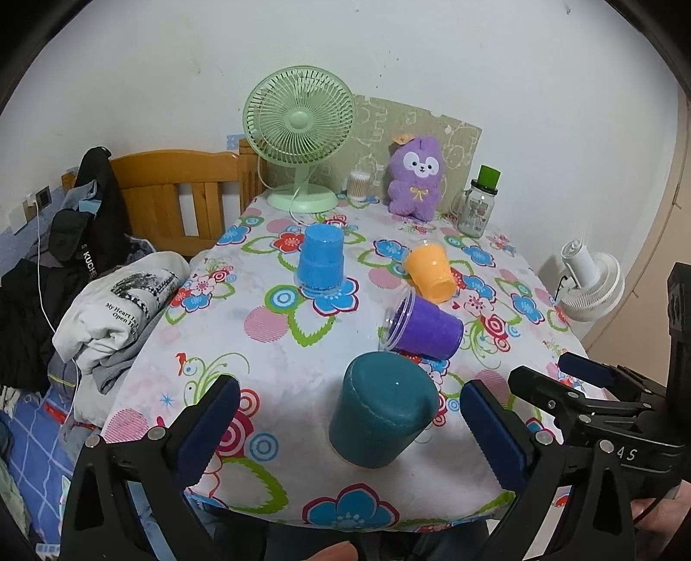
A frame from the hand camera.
1. Depth of the teal cup near (382, 409) from the viewer?
[a] 292 mm
[b] 69 mm
[c] 34 mm
[d] 142 mm
d
2. For the bench near (281, 345) and the purple plush toy near (414, 177), which is farther from the camera?
[a] the purple plush toy
[b] the bench
a
3. How much farther than the blue cup near (321, 263) is the green fan near (299, 129) from the camera?
[a] 62 mm
[b] 112 mm
a
4. camera distance: the orange cup near (429, 271) less than the wooden chair near (172, 199)?
[a] No
[b] Yes
b
5. Out of the purple cup near (426, 330) and the spot at (150, 205), which one is the farther away?
[a] the spot at (150, 205)
[b] the purple cup near (426, 330)
a
6. please estimate depth for the spot at (260, 437)
[a] 311 mm
[b] 211 mm
b
7. distance from camera to the spot at (511, 327)?
[a] 376 mm
[b] 3384 mm
[c] 782 mm
[d] 1627 mm
a
